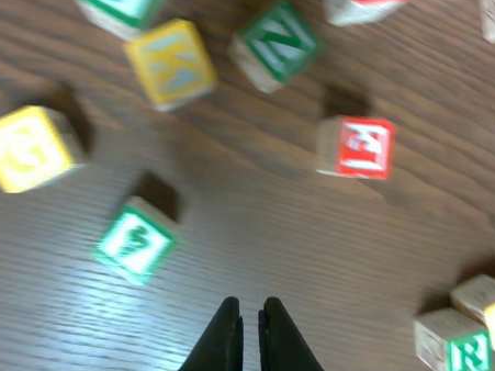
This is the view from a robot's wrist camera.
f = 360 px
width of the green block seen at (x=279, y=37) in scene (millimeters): 29
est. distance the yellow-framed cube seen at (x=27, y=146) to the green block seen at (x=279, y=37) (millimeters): 124
